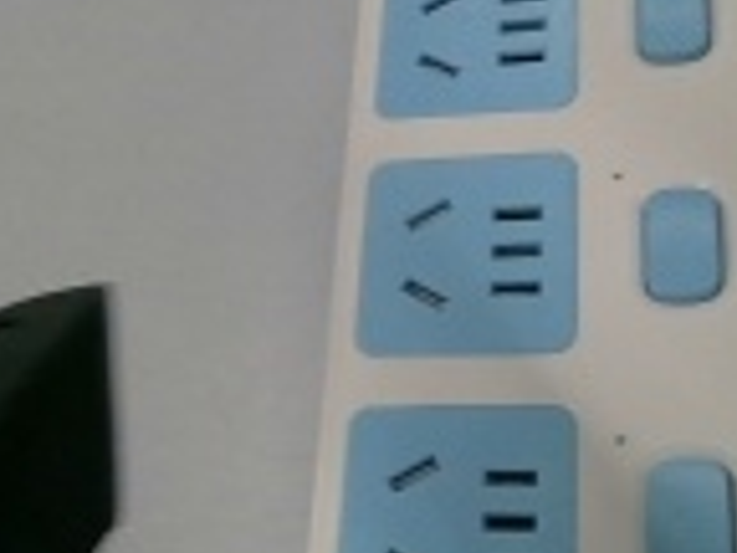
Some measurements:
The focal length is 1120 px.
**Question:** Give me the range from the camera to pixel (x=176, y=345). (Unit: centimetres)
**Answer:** 21.7 cm.

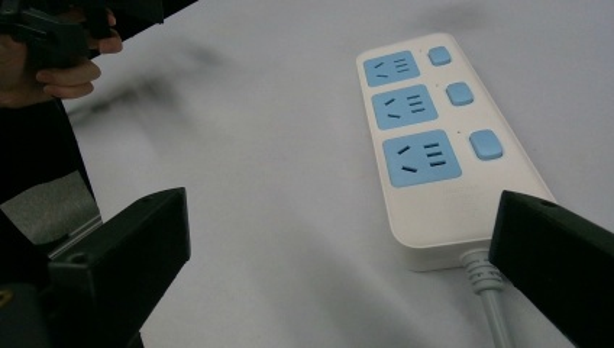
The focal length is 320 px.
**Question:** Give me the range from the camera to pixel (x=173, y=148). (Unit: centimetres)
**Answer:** 28.7 cm.

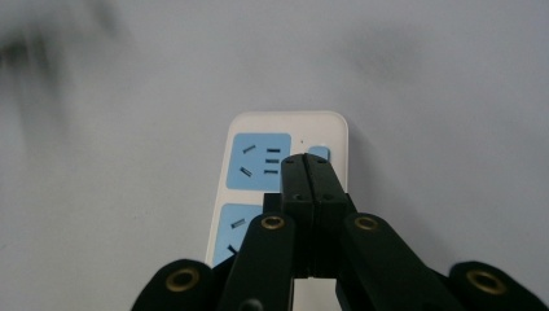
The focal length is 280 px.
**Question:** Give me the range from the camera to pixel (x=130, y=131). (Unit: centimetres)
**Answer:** 22.6 cm.

